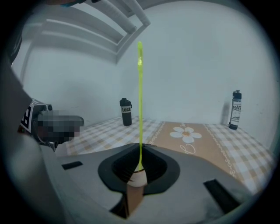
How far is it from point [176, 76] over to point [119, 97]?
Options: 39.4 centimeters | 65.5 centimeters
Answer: 65.5 centimeters
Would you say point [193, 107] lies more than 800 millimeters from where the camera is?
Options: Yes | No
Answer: No
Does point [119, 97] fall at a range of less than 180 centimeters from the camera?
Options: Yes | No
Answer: Yes
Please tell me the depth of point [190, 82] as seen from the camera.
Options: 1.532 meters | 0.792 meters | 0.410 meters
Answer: 0.410 meters
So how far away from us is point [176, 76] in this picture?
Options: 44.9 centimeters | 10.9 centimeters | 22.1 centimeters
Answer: 44.9 centimeters
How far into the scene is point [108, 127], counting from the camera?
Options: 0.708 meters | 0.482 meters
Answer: 0.482 meters
